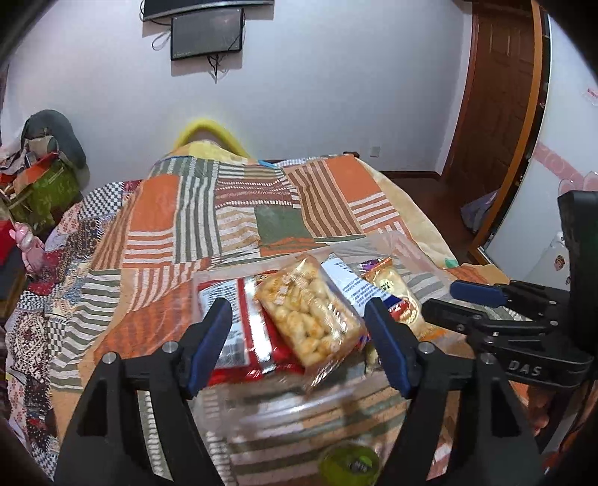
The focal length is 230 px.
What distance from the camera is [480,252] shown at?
3.564 feet

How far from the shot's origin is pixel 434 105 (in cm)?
148.0

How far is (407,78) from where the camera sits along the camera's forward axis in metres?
1.27

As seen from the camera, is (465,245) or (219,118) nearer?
(219,118)

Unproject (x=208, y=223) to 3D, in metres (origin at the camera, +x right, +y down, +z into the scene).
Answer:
(-0.187, -0.038, 0.446)

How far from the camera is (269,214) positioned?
0.48 metres

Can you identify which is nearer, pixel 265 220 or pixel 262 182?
pixel 265 220

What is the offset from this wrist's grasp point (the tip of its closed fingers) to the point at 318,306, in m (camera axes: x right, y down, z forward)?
(0.012, 0.006, 0.011)

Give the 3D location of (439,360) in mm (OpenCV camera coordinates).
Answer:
(50, 42, 63)

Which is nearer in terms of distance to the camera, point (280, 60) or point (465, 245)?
point (280, 60)

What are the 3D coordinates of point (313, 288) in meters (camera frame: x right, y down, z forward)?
(0.009, 0.031, 0.149)

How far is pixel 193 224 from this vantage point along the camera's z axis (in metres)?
0.45

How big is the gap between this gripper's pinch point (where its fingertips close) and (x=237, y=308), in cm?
6.2

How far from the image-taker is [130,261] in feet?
1.23

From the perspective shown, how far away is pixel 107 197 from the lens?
2.061 feet

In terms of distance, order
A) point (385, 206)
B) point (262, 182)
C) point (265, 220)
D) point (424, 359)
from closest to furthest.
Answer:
point (424, 359) → point (265, 220) → point (385, 206) → point (262, 182)

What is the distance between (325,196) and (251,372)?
0.49m

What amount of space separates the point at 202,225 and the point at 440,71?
6.932 feet

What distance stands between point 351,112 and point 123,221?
4.928 ft

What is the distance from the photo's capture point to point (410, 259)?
393mm

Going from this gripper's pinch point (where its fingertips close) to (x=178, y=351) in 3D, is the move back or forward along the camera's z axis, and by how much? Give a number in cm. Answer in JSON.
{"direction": "back", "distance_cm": 6.1}

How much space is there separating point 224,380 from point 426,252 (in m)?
0.45

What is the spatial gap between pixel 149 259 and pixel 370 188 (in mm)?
546

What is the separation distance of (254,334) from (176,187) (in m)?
0.50

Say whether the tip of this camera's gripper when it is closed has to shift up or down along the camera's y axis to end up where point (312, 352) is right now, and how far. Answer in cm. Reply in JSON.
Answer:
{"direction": "down", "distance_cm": 3.2}

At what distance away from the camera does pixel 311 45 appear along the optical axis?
39.54 inches

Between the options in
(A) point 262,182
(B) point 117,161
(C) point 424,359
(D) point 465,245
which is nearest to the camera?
(C) point 424,359
